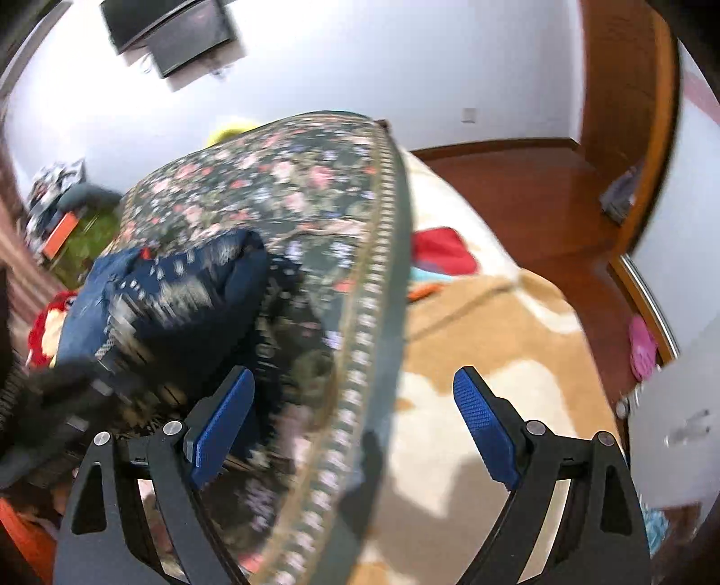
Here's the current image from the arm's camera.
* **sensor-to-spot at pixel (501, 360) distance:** 20.3 centimetres.
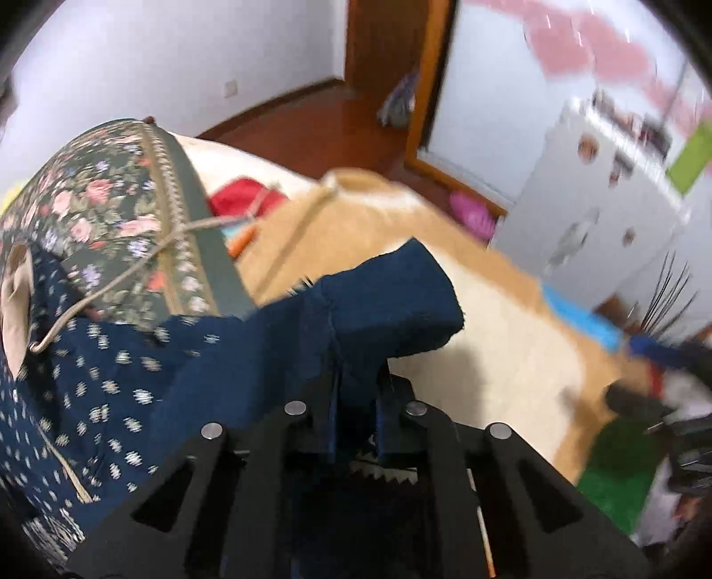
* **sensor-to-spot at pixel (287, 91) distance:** 139.2 centimetres.
